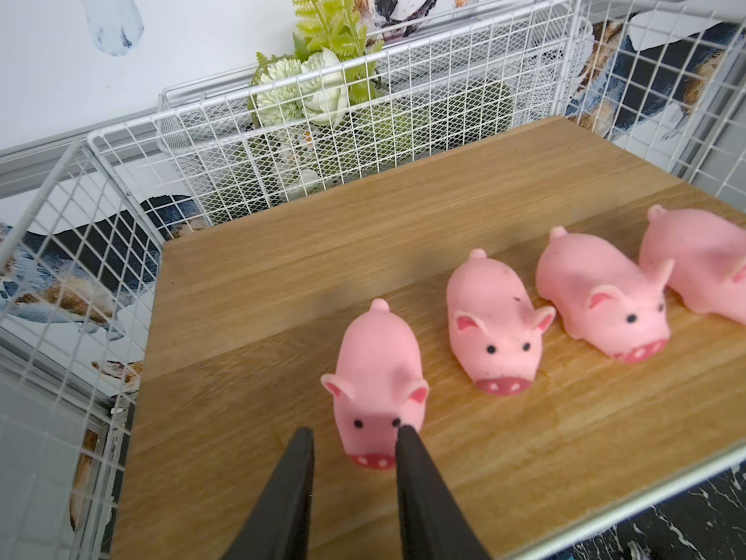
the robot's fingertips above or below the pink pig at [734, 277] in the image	below
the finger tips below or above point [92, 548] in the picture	above
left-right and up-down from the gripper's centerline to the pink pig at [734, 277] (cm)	right by 12.7; up by 3.2
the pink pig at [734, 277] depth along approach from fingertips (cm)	3.4
